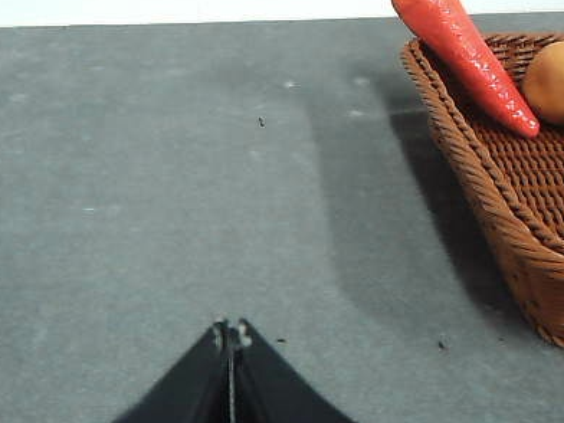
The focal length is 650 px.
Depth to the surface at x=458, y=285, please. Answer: Approximately 13.4 inches.
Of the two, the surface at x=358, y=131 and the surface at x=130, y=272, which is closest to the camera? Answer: The surface at x=130, y=272.
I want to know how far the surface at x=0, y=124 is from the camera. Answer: Approximately 19.4 inches.
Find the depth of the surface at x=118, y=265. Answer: Approximately 13.6 inches.
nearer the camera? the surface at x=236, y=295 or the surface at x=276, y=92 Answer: The surface at x=236, y=295.
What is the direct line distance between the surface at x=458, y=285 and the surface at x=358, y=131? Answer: Approximately 7.1 inches.
